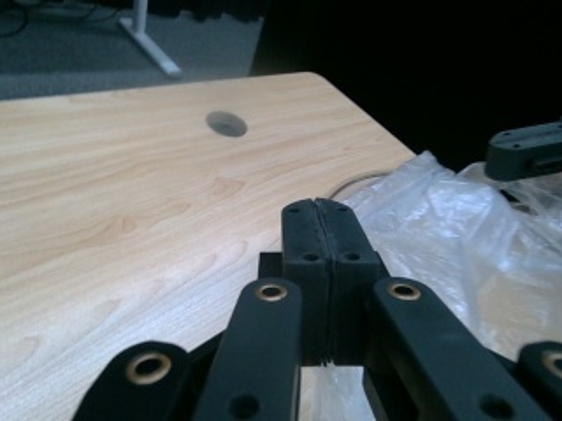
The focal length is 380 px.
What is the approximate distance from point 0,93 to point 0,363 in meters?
1.377

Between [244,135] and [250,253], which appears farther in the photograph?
[244,135]

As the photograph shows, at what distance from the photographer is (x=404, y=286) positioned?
0.245 ft

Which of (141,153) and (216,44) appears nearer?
(141,153)

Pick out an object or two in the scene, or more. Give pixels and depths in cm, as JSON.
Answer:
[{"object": "tabletop", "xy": [79, 202], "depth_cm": 30.3}]

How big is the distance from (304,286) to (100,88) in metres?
1.613

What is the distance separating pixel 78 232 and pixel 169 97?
22.0 cm

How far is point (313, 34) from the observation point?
4.094 ft

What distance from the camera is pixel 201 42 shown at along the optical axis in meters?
2.020

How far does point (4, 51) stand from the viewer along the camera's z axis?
1400 mm

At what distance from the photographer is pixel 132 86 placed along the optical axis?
1.527 meters

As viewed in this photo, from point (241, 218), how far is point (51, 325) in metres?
0.173

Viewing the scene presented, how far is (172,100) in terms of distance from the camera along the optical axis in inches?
17.40

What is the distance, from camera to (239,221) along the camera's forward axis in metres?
0.350

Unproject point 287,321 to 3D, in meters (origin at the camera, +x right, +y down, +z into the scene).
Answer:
(0.001, 0.019, 0.065)

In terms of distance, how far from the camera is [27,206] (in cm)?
28.4

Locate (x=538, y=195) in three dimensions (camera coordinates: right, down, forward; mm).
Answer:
(164, -10, 244)

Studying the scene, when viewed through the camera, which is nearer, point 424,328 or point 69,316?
point 424,328
